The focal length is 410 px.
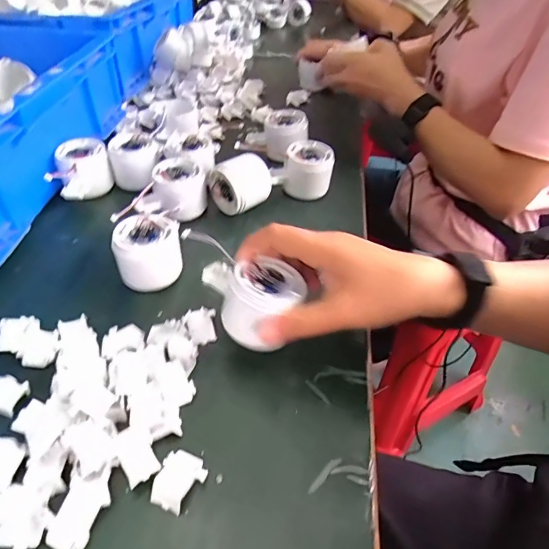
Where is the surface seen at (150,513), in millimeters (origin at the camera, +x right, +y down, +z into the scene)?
(-79, 152, 263)

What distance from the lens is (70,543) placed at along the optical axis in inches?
9.69

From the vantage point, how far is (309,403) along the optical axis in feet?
1.149

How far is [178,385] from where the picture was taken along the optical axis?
0.313 m

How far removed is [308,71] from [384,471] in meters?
0.663

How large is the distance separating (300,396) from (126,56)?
0.586m

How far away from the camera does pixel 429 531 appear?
36.7 centimetres

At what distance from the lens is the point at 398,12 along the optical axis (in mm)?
1124

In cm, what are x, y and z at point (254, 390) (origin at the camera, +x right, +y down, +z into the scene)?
(-1.7, 10.0, 35.7)

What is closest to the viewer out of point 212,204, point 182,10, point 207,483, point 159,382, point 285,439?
point 207,483

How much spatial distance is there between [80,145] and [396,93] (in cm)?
44.3

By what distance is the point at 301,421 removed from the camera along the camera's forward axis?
1.143 feet

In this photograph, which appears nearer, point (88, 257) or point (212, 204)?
point (88, 257)

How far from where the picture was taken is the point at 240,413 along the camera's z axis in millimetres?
353

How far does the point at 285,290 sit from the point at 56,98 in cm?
36.5

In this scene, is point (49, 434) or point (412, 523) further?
point (412, 523)

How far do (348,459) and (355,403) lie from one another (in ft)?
0.146

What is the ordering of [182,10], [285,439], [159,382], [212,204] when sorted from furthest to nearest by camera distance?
1. [182,10]
2. [212,204]
3. [285,439]
4. [159,382]

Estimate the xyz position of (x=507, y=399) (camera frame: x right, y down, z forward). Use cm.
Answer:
(66.1, 35.6, 117.5)

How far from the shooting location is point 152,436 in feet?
0.951

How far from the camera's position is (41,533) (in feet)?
0.820

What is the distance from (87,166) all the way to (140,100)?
0.268m

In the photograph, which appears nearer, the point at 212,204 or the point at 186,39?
the point at 212,204
